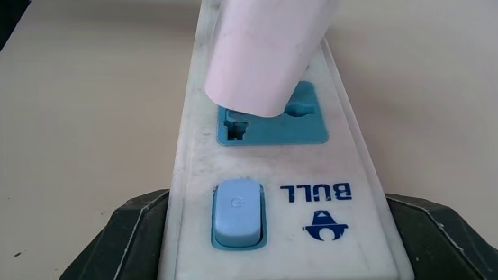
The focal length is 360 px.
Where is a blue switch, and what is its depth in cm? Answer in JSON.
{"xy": [235, 214], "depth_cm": 8.0}
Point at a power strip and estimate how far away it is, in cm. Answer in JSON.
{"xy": [278, 224], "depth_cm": 8.2}
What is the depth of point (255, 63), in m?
0.087
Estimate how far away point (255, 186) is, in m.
0.086
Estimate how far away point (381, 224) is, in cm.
8.2
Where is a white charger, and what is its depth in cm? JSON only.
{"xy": [274, 29], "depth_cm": 7.9}
